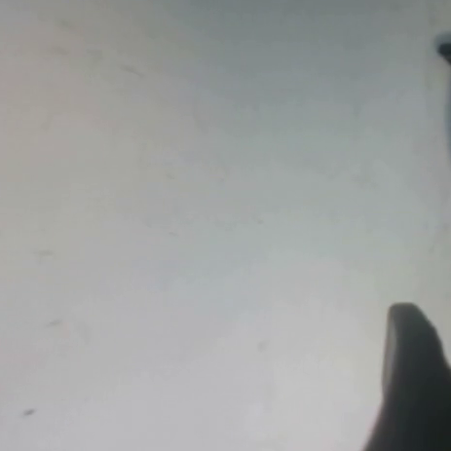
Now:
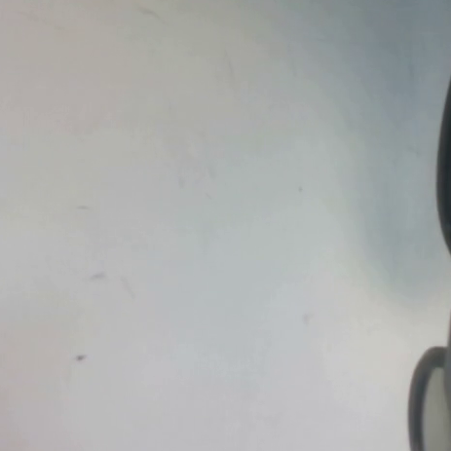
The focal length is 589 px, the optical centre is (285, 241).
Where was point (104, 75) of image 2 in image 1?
[91, 118]
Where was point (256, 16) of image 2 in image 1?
[230, 60]
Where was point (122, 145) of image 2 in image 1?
[107, 183]
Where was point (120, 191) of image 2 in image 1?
[106, 226]
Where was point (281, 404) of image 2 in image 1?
[268, 425]
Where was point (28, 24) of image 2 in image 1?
[18, 75]
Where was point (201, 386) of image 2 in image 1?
[189, 415]
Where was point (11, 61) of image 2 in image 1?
[1, 109]
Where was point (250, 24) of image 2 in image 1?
[225, 68]
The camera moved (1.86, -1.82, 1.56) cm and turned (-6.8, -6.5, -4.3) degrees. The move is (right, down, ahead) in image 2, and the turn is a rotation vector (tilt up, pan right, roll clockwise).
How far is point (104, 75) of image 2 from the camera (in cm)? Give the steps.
In image 1: (91, 118)
Lens distortion: small
With the camera's turn undone = (91, 118) rotated by (6.8, 6.5, 4.3) degrees = (170, 36)
Disparity in x = 170 − 104 = 66 px
Pixels from centre = 170 − 285 = -115 px
Depth = (focal length × move right − pixels from centre × move ahead) ÷ disparity = (589 × 1.86 − (-115) × 1.56) ÷ 66 = (1095.54 − (-179.4)) ÷ 66 = 1274.94 ÷ 66 = 19.3 cm
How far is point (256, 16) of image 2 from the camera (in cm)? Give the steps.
In image 1: (230, 60)
Lens distortion: small
With the camera's turn undone = (230, 60) rotated by (6.8, 6.5, 4.3) degrees = (313, -20)
Disparity in x = 313 − 256 = 57 px
Pixels from centre = 313 − 285 = 28 px
Depth = (focal length × move right − pixels from centre × move ahead) ÷ disparity = (589 × 1.86 − 28 × 1.56) ÷ 57 = (1095.54 − 43.68) ÷ 57 = 1051.86 ÷ 57 = 18.5 cm
